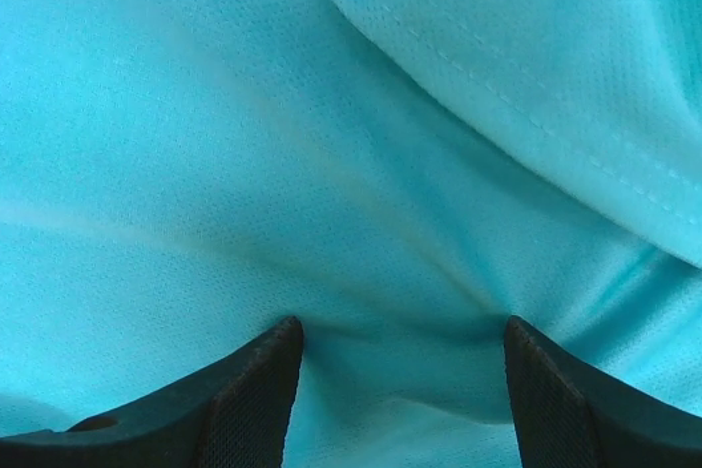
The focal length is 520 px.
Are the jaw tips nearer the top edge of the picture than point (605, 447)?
Yes.
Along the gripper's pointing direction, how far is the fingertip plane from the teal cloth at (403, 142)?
Around 18 mm.
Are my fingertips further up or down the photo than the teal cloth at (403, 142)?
Down.
